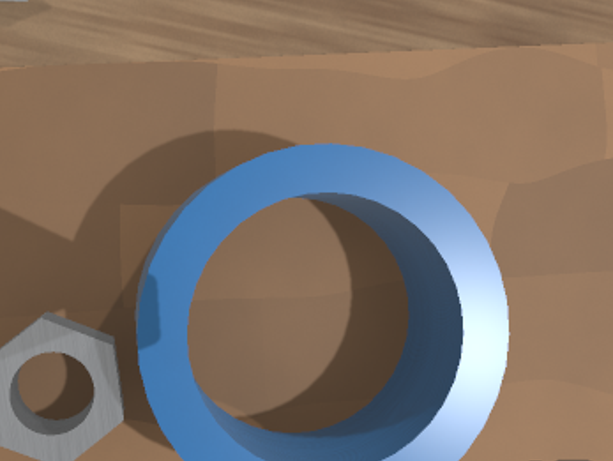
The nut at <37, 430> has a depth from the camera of 257 mm.
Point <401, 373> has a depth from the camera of 289 mm.
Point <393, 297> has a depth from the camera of 296 mm.
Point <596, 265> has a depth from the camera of 310 mm.
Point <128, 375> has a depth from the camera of 279 mm.
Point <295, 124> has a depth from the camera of 289 mm.
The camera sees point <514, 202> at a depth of 304 mm.
